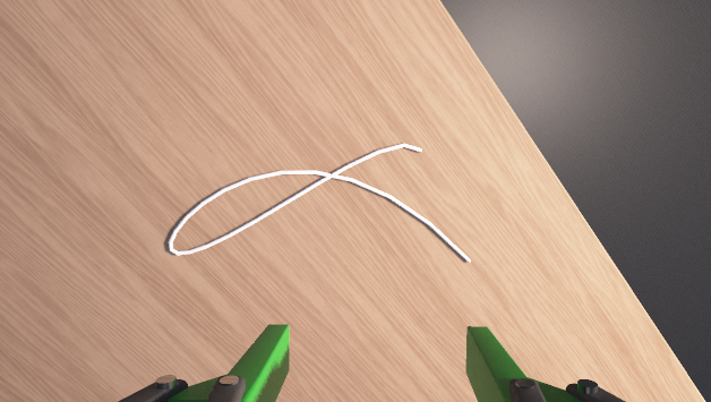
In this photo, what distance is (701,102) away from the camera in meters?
1.202

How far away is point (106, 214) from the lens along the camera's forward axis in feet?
1.145

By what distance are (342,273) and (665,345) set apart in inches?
11.76

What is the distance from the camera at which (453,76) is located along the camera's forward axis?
34.4 cm

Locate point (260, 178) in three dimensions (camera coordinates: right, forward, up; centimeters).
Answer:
(-6.7, 34.8, 1.6)

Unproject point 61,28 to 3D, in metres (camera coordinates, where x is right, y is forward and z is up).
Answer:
(-0.187, 0.317, 0.110)

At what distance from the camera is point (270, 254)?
366 mm

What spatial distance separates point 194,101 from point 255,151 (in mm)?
52

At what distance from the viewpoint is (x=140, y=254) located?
0.358 metres

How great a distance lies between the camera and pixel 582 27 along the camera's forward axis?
1.130 meters

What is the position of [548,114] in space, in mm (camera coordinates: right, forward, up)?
(483, 1177, 215)

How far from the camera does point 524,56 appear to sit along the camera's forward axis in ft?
3.727

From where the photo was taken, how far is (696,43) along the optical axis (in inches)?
45.76

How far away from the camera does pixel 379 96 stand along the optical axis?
13.52 inches
